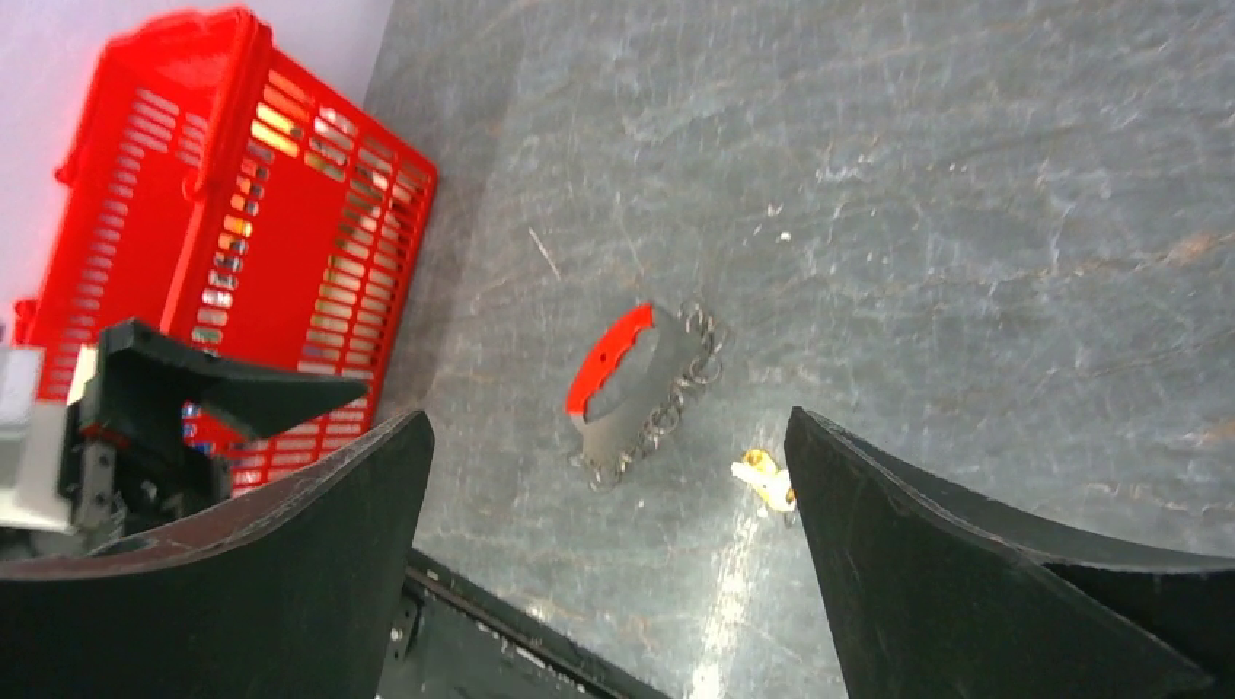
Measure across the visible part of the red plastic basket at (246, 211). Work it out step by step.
True size ≈ 35.4 cm
Opposite edges: (69, 199), (402, 298)
Apparent size = √((402 − 69)² + (298 − 199)²) = 347 px
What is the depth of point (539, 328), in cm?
58.1
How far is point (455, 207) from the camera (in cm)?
67.4
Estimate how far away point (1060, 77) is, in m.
0.391
